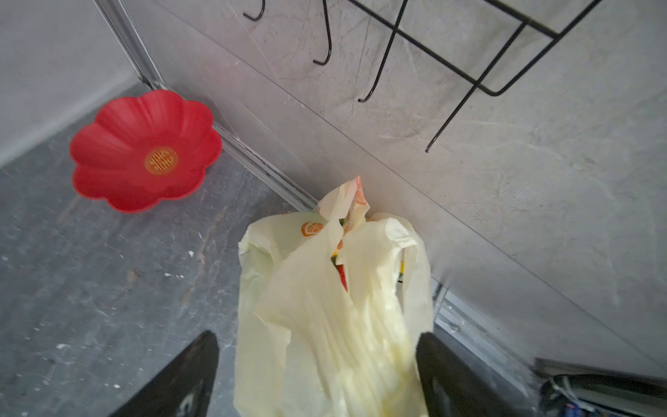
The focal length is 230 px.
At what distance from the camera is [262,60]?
335mm

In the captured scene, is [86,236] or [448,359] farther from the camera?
[86,236]

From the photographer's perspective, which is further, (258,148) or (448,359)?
(258,148)

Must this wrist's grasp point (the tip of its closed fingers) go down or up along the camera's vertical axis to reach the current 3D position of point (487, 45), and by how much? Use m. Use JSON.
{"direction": "up", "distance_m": 0.161}

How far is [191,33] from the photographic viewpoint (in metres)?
0.391

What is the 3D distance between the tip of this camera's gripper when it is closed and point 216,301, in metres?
0.362

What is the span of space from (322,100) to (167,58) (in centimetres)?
41.8

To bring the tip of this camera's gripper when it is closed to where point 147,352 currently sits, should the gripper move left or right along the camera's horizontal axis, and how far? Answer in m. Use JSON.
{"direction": "left", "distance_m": 0.264}

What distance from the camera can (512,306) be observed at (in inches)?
13.79

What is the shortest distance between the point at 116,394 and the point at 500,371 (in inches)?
23.80

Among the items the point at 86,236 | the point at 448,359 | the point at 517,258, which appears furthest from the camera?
the point at 86,236

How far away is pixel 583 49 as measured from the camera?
144 millimetres

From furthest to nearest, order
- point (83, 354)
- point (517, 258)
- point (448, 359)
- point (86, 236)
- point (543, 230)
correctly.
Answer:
point (86, 236), point (83, 354), point (517, 258), point (543, 230), point (448, 359)

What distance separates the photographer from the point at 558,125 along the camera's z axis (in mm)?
176

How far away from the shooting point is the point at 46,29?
417 millimetres

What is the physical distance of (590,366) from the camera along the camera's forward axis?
33.2 cm

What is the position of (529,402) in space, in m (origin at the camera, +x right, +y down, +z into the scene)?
(0.346, 0.297, 0.383)

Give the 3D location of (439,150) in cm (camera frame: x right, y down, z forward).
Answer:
(13.1, -5.9, 25.4)

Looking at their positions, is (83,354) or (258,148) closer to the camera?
(83,354)

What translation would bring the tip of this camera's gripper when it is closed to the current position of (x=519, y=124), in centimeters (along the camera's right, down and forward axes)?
(16.5, -11.5, 9.6)

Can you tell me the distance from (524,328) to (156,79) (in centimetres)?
90.4

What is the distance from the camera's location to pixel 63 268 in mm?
390

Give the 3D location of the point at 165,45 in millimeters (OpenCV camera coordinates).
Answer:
(-311, -310, 473)

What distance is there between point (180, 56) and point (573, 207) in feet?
2.078

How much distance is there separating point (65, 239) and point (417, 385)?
57.8 centimetres

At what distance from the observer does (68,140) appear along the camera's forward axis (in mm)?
479

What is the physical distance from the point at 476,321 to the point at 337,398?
447 millimetres
